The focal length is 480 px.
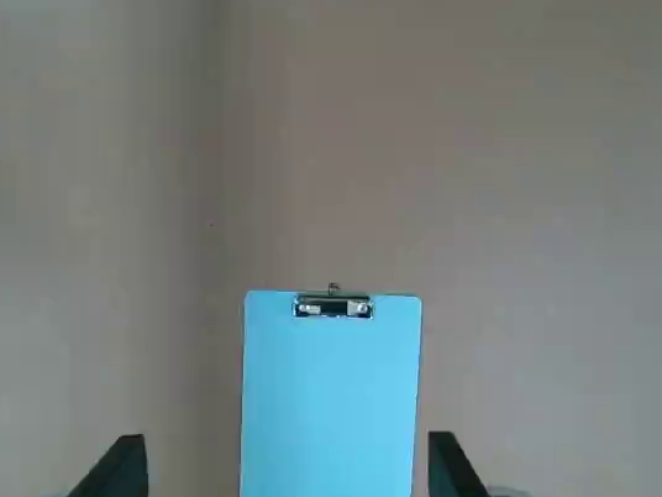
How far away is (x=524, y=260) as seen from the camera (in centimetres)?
60.9

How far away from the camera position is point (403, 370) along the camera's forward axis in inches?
23.90

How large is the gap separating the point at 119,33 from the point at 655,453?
858mm

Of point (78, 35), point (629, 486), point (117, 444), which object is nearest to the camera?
point (117, 444)

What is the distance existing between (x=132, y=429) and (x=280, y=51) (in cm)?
50.4

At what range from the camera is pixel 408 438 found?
0.607m

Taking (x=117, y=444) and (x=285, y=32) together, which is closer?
(x=117, y=444)

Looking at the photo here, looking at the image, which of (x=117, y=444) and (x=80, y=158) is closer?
(x=117, y=444)

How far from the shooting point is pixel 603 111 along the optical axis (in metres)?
0.609

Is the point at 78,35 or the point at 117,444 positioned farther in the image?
the point at 78,35

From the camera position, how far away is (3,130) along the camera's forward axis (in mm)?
571

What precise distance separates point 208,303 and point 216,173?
0.527 ft

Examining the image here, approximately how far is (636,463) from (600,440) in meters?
0.056

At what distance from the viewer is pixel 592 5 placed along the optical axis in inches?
23.84

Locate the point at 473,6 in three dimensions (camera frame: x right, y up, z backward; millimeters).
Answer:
(174, 296, -600)

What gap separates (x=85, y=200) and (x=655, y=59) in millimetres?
724

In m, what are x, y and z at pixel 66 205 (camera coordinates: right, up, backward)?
(-0.325, 0.052, -0.577)

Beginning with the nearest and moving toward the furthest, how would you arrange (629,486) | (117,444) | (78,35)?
1. (117,444)
2. (78,35)
3. (629,486)

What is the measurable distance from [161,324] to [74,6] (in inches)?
15.63

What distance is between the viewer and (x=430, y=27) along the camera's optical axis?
0.597 meters

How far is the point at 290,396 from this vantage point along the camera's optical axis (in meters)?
0.598

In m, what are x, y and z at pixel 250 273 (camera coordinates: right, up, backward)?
(-0.101, -0.032, -0.592)

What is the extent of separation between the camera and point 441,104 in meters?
0.600
